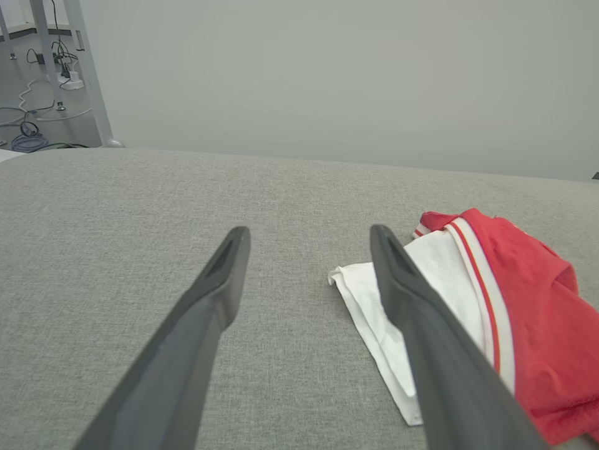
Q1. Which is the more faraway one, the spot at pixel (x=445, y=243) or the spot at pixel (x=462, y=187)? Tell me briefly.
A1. The spot at pixel (x=462, y=187), it's more distant.

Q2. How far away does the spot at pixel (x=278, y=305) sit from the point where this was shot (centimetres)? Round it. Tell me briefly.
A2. Looks like 23 centimetres.

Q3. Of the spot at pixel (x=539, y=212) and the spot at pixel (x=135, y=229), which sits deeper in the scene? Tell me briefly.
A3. the spot at pixel (x=539, y=212)

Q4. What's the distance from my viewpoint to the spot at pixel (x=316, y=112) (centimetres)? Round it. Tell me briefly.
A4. Approximately 60 centimetres.

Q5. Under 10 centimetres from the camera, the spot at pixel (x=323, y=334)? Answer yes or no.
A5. no

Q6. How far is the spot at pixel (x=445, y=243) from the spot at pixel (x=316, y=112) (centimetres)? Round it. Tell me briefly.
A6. 43 centimetres

